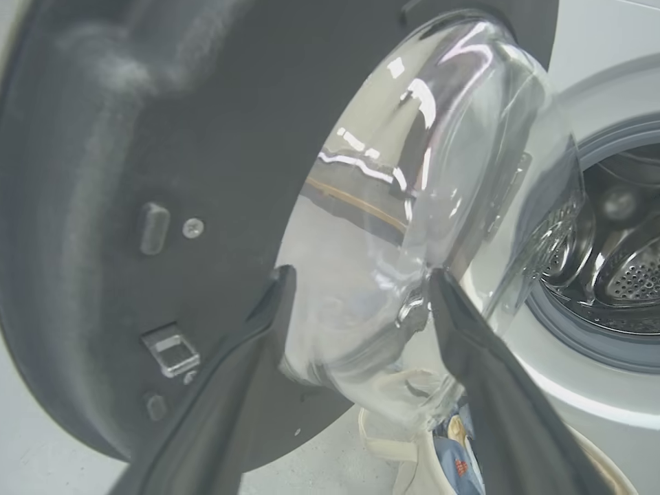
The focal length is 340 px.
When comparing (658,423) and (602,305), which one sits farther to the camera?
(602,305)

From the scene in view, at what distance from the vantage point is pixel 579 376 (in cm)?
46.2

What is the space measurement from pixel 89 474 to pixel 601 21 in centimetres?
85.1

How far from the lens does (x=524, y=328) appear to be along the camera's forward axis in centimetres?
48.8

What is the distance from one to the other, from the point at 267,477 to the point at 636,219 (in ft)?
2.723

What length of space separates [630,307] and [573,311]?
1.145 ft

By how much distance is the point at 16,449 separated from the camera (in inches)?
20.11

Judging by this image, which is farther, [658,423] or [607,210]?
[607,210]

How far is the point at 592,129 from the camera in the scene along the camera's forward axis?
358 mm

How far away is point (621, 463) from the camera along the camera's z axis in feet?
1.453

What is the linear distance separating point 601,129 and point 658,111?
2.17 inches

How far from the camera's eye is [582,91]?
34.8cm

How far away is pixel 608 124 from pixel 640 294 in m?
0.495

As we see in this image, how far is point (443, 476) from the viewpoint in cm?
36.9

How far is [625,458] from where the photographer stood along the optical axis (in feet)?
1.434

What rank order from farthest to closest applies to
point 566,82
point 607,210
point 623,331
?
point 607,210
point 623,331
point 566,82

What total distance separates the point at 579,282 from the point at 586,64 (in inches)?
21.69

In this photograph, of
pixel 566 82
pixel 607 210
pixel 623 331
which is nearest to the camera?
pixel 566 82

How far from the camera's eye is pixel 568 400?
1.531 ft

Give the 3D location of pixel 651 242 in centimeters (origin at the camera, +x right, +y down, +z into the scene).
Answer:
(64.2, -0.9, 60.1)

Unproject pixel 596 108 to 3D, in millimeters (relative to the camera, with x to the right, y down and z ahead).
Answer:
(303, -159, 348)

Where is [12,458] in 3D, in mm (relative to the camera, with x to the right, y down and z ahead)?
(-441, 292, 499)
